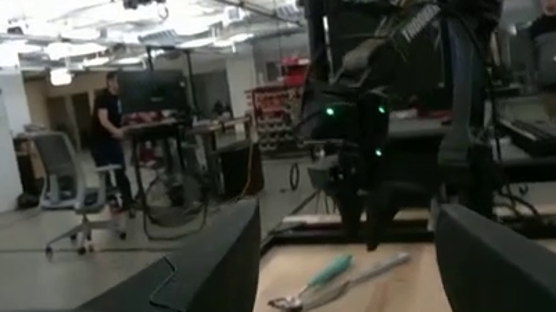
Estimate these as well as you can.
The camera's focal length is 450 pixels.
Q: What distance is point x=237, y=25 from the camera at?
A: 539.8 cm
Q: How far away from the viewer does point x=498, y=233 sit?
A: 8.3 cm
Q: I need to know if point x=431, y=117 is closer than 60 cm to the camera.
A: no
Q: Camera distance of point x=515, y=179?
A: 96.8 cm
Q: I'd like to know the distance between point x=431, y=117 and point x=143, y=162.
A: 333.6 cm
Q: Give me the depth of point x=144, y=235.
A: 397.0 cm
